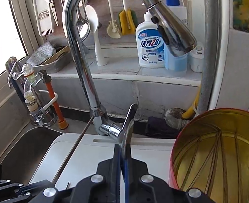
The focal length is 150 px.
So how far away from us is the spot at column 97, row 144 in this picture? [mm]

382 mm.

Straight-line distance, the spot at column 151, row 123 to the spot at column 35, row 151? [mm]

507 mm.

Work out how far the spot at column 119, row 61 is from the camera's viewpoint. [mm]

514 mm.

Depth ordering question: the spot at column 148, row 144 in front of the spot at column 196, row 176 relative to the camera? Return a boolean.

False

